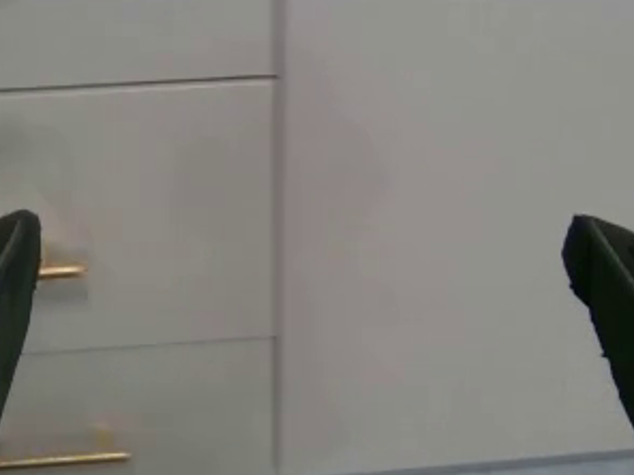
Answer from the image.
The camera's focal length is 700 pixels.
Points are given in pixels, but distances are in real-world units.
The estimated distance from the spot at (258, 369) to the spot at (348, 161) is 8.5 inches.
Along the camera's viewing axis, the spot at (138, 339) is 20.8 inches out.
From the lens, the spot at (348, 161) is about 17.7 inches away.
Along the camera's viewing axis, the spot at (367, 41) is 15.4 inches out.
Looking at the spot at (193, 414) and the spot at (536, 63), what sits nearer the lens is the spot at (536, 63).
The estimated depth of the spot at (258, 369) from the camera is 22.8 inches.
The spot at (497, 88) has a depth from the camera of 16.9 inches.
